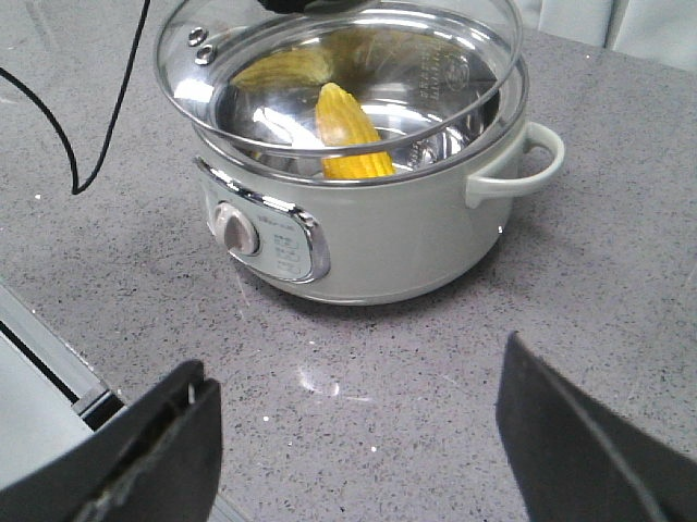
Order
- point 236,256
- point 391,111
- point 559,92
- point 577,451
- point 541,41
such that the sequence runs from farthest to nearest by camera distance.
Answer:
point 541,41 > point 559,92 > point 391,111 > point 236,256 > point 577,451

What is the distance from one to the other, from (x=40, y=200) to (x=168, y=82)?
238 mm

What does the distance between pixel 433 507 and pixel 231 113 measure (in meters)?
0.300

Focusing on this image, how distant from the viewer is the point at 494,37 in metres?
0.403

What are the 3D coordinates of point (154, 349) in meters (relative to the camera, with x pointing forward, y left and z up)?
(0.400, 0.142, -0.075)

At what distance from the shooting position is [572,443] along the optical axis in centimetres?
8.2

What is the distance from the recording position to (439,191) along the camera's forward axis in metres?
0.321

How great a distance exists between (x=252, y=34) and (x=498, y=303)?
0.958 ft

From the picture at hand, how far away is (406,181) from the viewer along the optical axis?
1.016 feet

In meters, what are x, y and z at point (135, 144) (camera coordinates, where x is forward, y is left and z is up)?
(0.579, 0.225, 0.112)

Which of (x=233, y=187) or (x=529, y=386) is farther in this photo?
(x=233, y=187)

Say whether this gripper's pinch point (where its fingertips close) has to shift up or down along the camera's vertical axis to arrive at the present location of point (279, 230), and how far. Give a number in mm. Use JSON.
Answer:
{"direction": "up", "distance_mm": 44}

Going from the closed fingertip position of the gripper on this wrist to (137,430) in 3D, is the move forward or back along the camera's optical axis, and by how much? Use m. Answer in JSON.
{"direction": "back", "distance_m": 0.032}

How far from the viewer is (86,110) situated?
2.069ft

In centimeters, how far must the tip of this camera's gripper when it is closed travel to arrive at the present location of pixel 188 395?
3.7

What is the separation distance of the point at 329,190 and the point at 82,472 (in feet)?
0.815

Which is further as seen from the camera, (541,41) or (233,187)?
(541,41)

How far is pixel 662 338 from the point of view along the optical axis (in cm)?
38.0

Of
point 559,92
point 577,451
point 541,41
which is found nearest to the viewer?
point 577,451

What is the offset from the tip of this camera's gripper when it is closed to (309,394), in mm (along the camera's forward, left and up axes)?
(250, 27, -68)

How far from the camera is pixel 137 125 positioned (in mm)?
603

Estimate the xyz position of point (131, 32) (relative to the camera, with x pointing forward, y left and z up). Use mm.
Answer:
(762, 301, 305)

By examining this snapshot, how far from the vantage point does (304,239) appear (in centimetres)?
33.4

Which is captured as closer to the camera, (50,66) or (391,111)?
(391,111)

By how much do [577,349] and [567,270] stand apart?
7.3 centimetres

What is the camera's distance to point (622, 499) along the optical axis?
6.7 cm

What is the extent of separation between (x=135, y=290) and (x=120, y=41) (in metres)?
0.461
